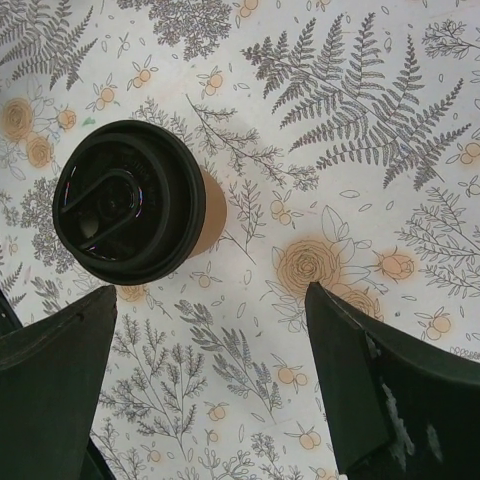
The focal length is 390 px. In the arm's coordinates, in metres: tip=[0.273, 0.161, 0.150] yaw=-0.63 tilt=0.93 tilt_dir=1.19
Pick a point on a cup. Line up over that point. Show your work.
Cup: at (137, 209)
Where the gripper would land: (275, 274)
Offset right in the image ≈ -0.050 m
Offset up in the image ≈ 0.038 m
Image right, in the arm's axes = (cos(yaw), sin(yaw)) = (cos(-0.63), sin(-0.63)) = (0.808, -0.589)
Image up, in the arm's axes = (-sin(yaw), cos(yaw)) = (0.589, 0.808)
Move = offset right × image right + offset up × image up = -0.050 × (0.808, -0.589) + 0.038 × (0.589, 0.808) = (-0.018, 0.060) m
Target = tip + move = (0.273, 0.161) + (-0.018, 0.060) = (0.255, 0.221) m
Distance to move = √((-0.018)² + 0.060²) = 0.063 m
Lined up before moving (within 0.02 m)? 0.063 ≥ 0.02, so no
